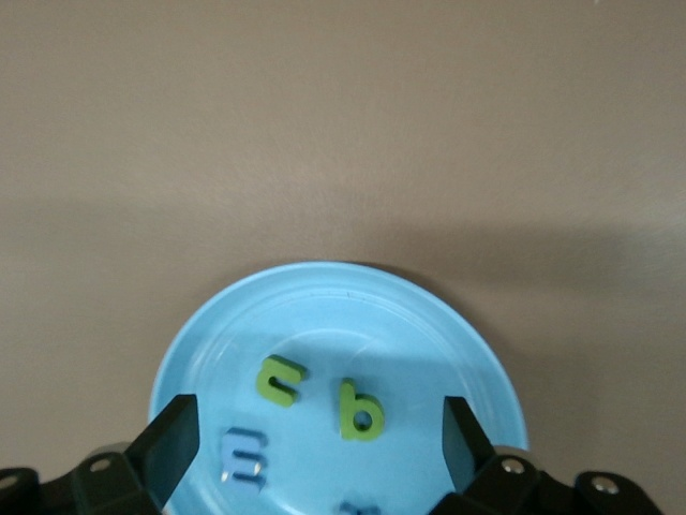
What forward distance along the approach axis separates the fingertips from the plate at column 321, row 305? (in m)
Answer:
Still 0.067 m.
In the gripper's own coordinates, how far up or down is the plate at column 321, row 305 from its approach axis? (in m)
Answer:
Nudge it 0.033 m up.
